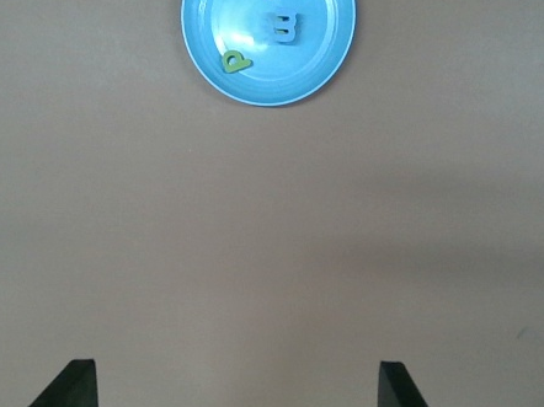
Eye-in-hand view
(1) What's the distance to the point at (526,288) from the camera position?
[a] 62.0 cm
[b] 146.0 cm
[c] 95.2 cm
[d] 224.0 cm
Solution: a
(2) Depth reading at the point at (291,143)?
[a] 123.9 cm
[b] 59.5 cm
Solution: b
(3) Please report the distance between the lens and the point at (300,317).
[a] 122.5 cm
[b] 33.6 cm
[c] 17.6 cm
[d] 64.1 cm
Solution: d
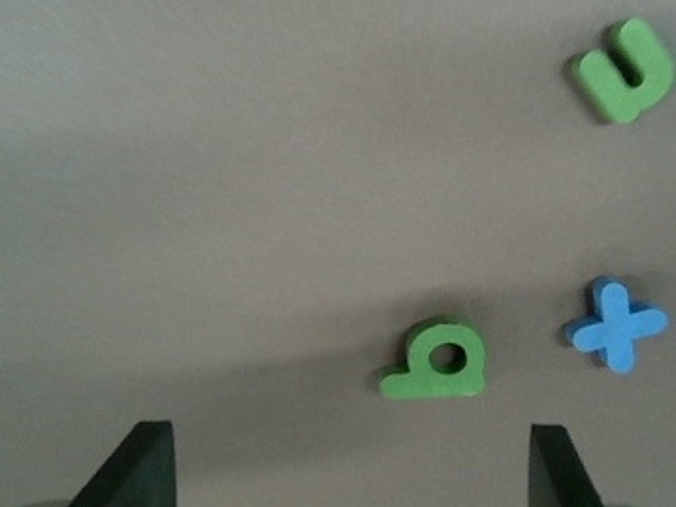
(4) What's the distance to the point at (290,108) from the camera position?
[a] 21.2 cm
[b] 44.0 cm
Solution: a
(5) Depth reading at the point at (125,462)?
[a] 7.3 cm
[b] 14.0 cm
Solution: b
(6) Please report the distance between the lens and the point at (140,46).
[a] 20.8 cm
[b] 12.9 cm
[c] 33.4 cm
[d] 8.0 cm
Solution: a
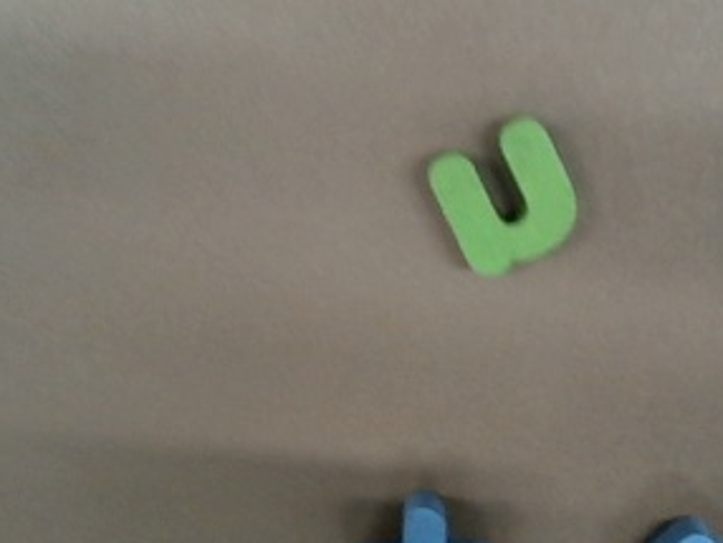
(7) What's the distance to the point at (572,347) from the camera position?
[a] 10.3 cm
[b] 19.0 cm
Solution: b
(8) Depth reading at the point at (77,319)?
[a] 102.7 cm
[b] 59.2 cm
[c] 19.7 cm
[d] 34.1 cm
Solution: c
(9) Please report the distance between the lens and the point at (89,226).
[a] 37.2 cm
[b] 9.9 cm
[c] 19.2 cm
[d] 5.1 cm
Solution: c
